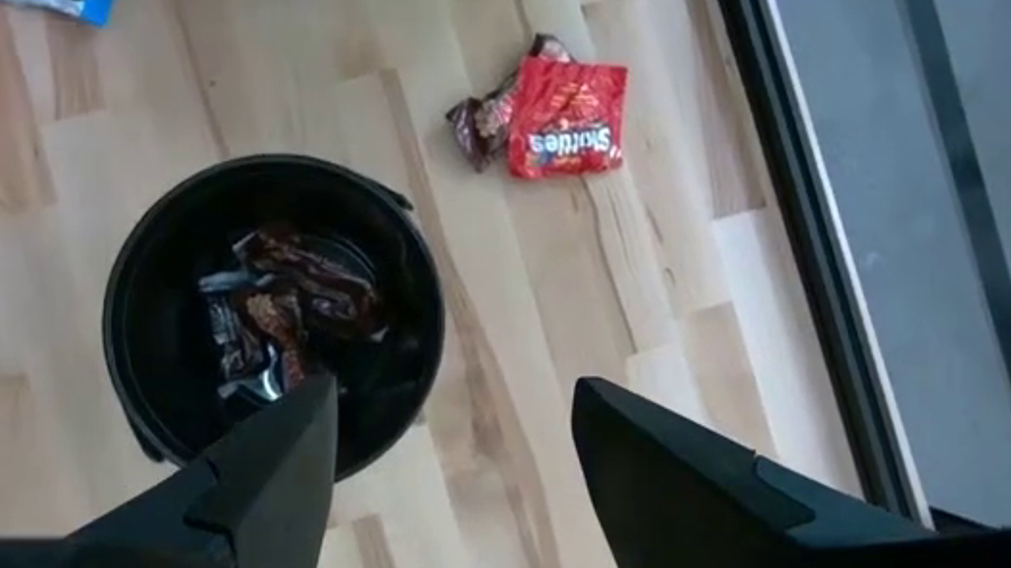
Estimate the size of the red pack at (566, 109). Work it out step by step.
True size: about 6.7 cm
Edges: (563, 172), (570, 63)
Apparent size = sqrt((570 - 563)^2 + (172 - 63)^2) = 109 px
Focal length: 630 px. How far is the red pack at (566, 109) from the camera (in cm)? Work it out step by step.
Distance from the camera = focal length * true size / apparent size = 630 * 6.7 / 109 = 38.7 cm
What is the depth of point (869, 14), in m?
1.387
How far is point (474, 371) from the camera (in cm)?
39.5
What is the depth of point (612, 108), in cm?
40.3
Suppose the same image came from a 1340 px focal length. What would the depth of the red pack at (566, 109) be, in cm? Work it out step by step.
Distance from the camera = focal length * true size / apparent size = 1340 * 6.7 / 109 = 82.4 cm
